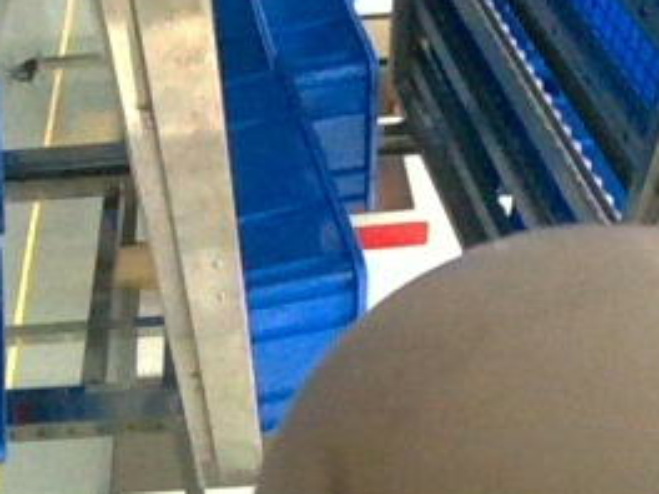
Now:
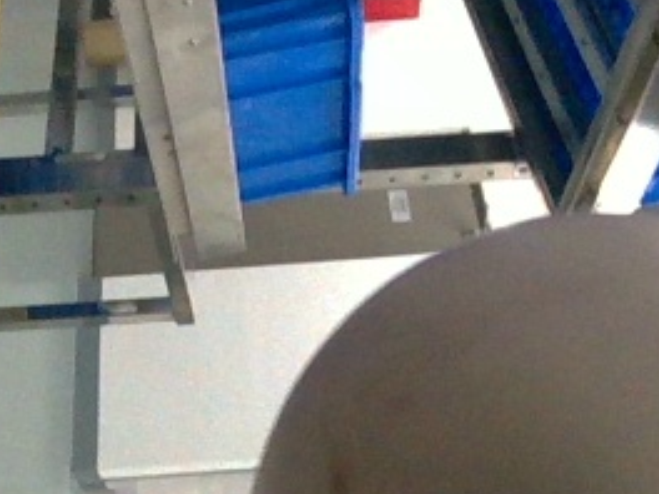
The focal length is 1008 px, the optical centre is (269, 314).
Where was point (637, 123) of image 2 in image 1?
hidden
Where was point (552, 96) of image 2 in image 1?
hidden
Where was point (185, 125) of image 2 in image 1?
[211, 364]
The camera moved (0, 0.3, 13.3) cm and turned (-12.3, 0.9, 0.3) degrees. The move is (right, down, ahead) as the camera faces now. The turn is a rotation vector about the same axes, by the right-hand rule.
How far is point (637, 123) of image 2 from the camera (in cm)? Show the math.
Match in image 1: hidden, so can't triangulate
Depth by eye ≈ 120.1 cm
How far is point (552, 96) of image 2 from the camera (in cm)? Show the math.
Match in image 1: hidden, so can't triangulate
Depth by eye ≈ 142.3 cm
